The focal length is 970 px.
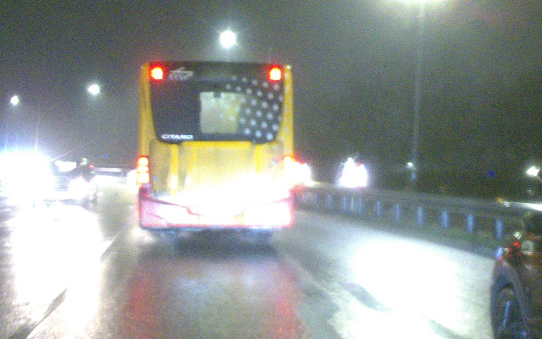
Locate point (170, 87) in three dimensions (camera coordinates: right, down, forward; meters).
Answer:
(-1.52, -1.20, 14.86)

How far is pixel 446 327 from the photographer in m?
8.91

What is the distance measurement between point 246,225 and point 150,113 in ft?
7.45

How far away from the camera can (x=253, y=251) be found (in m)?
15.3

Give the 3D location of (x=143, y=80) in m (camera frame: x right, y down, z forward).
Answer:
(-1.96, -1.31, 15.04)

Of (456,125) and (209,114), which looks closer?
(209,114)

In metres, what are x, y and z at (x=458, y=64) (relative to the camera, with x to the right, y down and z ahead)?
(11.01, -5.88, 56.30)

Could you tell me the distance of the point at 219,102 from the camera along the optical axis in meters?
15.0

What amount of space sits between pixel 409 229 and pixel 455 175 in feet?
70.2

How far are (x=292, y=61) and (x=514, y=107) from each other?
130 ft

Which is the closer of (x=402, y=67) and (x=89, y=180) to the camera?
(x=89, y=180)

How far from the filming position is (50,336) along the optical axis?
27.0 feet

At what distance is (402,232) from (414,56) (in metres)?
37.6

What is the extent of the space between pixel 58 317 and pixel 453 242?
10.2m

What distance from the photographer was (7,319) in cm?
886

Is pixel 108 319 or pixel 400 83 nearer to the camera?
pixel 108 319

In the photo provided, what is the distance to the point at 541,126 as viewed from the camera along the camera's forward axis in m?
50.8

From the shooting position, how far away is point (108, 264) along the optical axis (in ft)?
44.1

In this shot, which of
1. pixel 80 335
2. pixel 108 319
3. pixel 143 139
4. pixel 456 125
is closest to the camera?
pixel 80 335

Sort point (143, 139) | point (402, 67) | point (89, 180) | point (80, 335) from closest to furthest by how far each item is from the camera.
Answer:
1. point (80, 335)
2. point (143, 139)
3. point (89, 180)
4. point (402, 67)

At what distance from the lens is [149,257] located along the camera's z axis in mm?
14881

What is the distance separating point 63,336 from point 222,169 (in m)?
7.04

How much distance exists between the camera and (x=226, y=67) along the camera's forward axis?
49.3 feet
